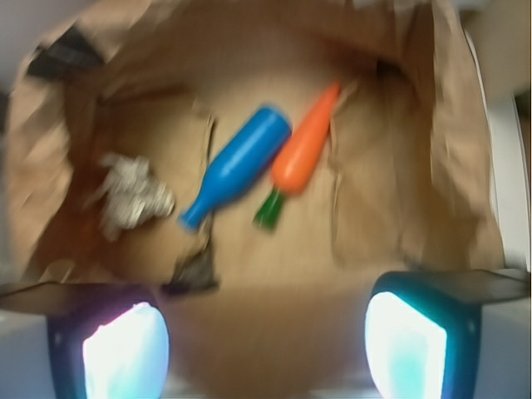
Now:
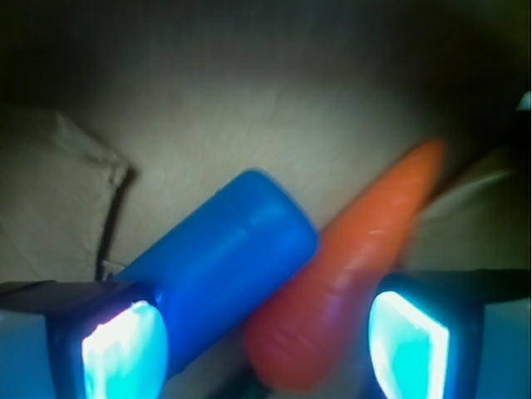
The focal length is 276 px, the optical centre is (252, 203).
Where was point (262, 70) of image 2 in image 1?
[261, 68]
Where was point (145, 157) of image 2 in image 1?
[220, 112]
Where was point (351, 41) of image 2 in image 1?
[293, 48]
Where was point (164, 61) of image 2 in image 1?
[222, 73]
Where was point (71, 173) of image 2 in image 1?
[192, 123]
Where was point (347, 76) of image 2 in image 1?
[296, 62]
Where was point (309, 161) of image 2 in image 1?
[288, 101]
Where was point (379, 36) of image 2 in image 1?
[304, 44]
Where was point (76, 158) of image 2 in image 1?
[193, 117]
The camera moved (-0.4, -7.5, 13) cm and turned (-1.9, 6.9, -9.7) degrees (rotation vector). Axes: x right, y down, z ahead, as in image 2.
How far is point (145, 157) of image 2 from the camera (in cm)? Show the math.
Match in image 1: (220, 112)
Lens distortion: small
Corrected for the turn = (220, 112) rotated by (1.9, -6.9, 9.7) degrees = (202, 93)
Parallax in y = 93 - 157 = -64 px
Pixels from centre = 93 - 203 = -110 px
Depth = (focal length * move down - pixels from centre * move ahead) / parallax = (276 * (-7.5) - (-110) * 13) / (-64) = (-2070 - (-1430)) / (-64) = -640 / (-64) = 10.0 cm
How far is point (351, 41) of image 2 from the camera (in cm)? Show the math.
Match in image 1: (293, 48)
Lens distortion: too large to triangulate
Estimated depth: about 8.5 cm
